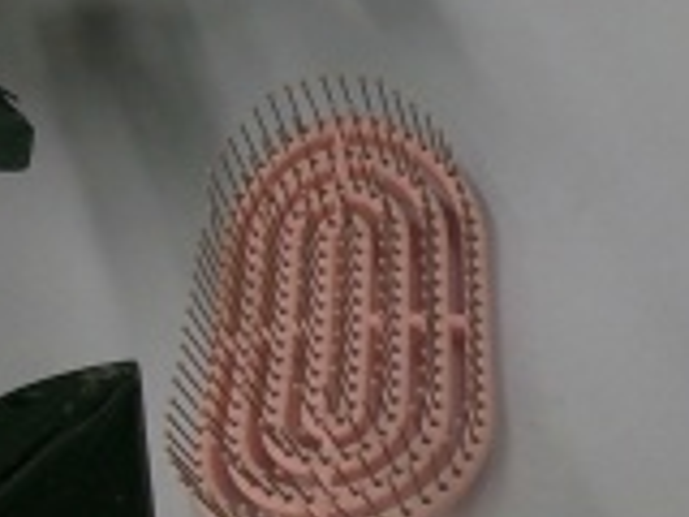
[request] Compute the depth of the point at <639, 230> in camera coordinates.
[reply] Around 0.241 metres
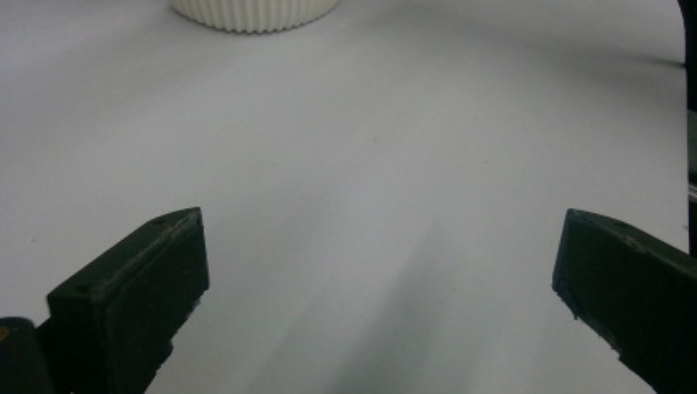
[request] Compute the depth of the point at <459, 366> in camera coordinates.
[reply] Around 0.137 metres
